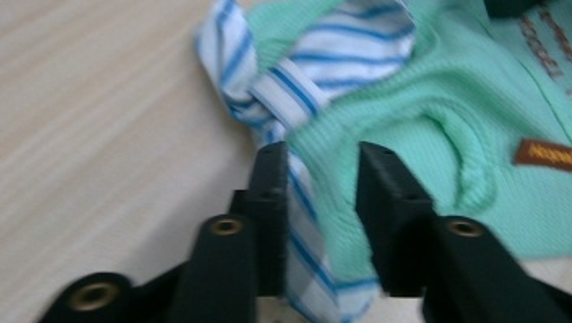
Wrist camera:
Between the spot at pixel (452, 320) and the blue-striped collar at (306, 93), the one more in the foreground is the spot at pixel (452, 320).
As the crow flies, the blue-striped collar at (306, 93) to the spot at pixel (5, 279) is 12.6 cm.
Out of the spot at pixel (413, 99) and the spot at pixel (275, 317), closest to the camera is the spot at pixel (275, 317).
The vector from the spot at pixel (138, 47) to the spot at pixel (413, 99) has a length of 13.2 cm.
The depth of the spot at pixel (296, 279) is 9.8 cm.
